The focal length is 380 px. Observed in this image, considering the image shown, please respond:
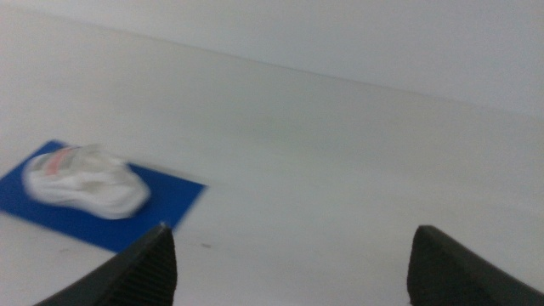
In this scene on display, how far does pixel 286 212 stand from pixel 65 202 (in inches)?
8.17

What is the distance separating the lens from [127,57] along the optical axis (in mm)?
609

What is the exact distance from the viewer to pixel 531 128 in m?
0.530

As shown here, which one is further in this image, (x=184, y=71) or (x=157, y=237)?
(x=184, y=71)

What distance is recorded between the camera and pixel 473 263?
9.1 centimetres

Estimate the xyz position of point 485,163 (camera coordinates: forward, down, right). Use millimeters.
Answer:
(465, 10, 264)

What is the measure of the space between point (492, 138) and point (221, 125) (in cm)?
35.5

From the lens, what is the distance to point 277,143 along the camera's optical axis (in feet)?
1.533

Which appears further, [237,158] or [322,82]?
[322,82]

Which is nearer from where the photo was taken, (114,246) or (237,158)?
(114,246)

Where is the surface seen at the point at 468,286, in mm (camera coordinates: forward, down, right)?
(87, 29, 45)

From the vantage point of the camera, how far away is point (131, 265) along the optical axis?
91mm

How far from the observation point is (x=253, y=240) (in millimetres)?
355

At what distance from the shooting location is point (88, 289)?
81mm

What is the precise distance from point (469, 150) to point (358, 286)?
0.264 metres

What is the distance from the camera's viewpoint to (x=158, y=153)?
1.445 feet

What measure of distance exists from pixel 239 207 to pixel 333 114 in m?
0.214

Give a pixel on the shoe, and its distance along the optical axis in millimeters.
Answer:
(81,180), 344 millimeters
